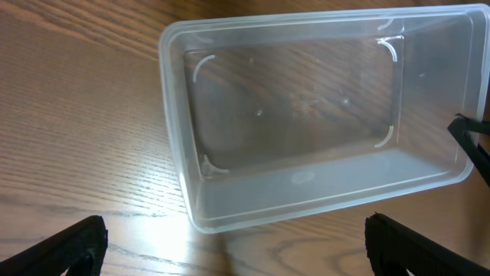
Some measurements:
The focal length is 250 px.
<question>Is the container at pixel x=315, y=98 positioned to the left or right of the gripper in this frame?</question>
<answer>From what I can see, right.</answer>
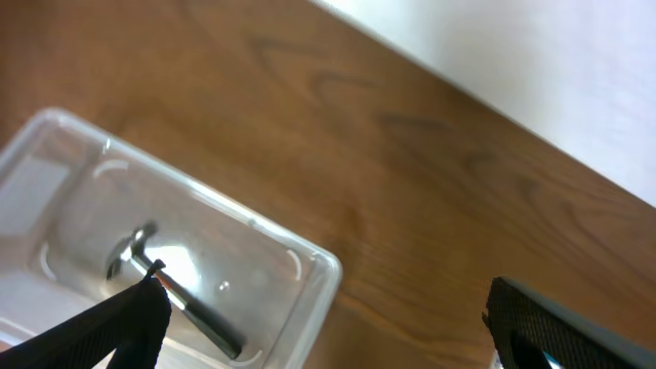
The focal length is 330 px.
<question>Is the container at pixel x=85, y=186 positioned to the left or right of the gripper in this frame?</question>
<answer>From what I can see, left.</answer>
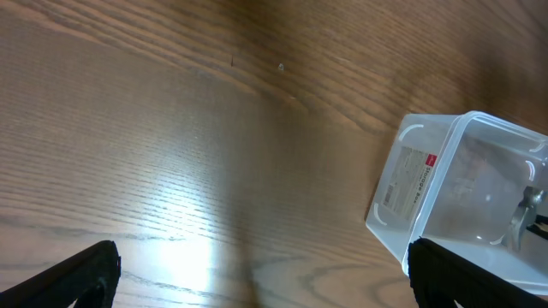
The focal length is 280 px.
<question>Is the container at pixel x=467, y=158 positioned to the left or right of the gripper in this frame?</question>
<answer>From what I can see, right.</answer>
